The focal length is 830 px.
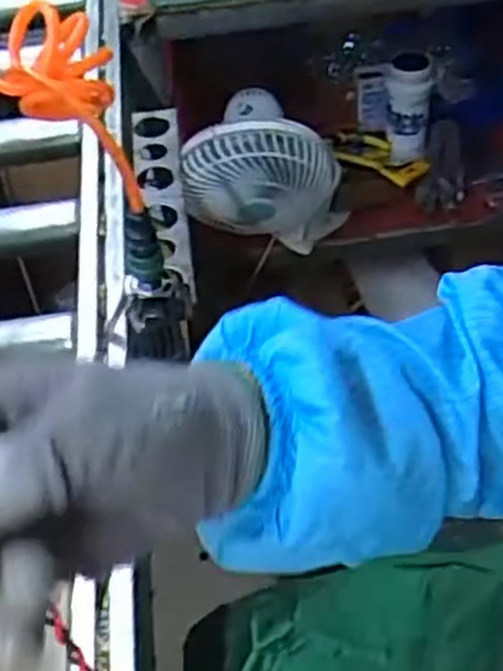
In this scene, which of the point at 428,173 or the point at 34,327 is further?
the point at 428,173

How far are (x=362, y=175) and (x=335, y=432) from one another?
99.7cm

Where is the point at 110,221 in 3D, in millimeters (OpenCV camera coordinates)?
(-129, -104, 765)

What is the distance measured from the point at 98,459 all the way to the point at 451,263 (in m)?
1.157

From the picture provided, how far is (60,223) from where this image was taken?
2.605 feet

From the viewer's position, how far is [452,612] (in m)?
0.562

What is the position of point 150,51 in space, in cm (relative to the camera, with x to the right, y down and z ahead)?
(-12.4, -34.9, 102.4)

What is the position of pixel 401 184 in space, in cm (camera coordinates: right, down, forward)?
(22.3, -22.6, 123.4)

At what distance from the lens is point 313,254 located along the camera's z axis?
1272 mm

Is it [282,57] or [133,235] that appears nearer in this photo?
[133,235]

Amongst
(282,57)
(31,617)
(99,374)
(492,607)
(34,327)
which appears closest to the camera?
(31,617)

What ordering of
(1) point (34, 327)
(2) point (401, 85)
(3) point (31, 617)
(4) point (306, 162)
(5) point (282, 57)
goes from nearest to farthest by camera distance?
(3) point (31, 617)
(1) point (34, 327)
(4) point (306, 162)
(2) point (401, 85)
(5) point (282, 57)

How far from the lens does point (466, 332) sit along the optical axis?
0.377 meters

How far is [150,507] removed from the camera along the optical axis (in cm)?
28.8

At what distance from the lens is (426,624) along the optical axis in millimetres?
573

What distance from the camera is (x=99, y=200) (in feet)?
2.457

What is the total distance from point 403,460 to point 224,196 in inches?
29.88

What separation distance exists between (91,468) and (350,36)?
1.295 metres

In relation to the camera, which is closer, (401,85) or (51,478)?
(51,478)

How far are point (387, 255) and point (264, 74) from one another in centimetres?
40.4

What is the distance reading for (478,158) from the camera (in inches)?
52.97

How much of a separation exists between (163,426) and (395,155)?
1.121m

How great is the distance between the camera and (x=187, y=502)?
0.297 meters
